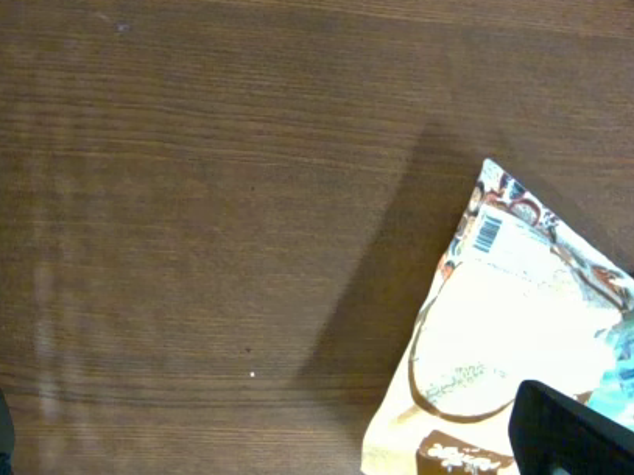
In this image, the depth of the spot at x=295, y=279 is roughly 33.8 centimetres.
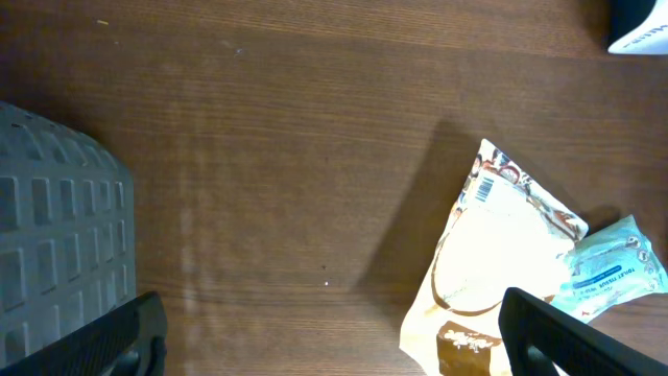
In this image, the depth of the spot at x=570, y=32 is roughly 35.2 centimetres.
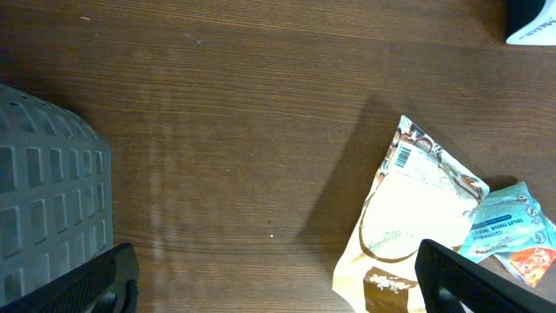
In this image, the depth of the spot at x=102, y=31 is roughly 31.8 centimetres.
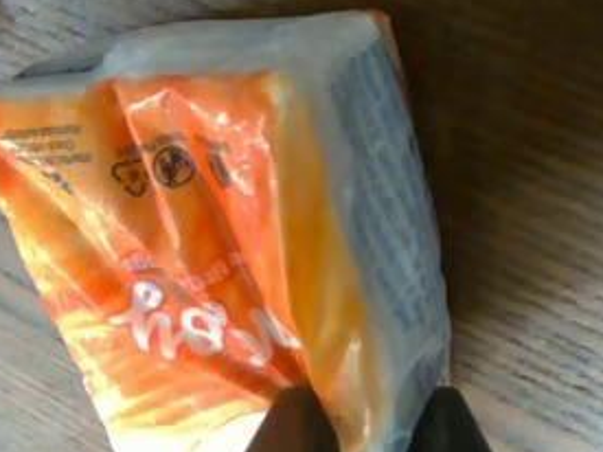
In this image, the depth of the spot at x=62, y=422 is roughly 15.3 centimetres.
